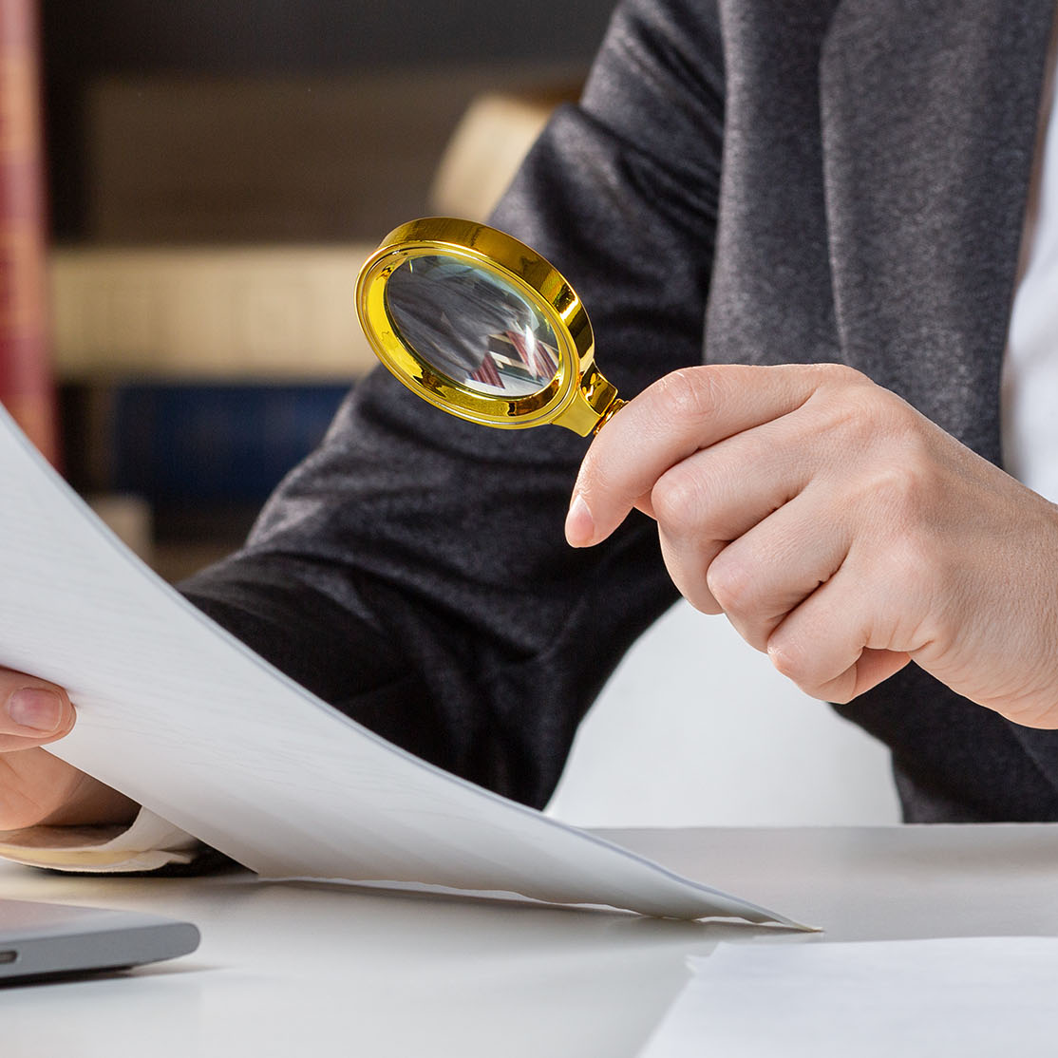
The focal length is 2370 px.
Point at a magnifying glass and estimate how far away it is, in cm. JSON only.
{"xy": [482, 327], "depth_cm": 53.5}
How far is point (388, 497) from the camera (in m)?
0.757
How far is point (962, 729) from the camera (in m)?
0.726
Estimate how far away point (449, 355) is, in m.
0.545
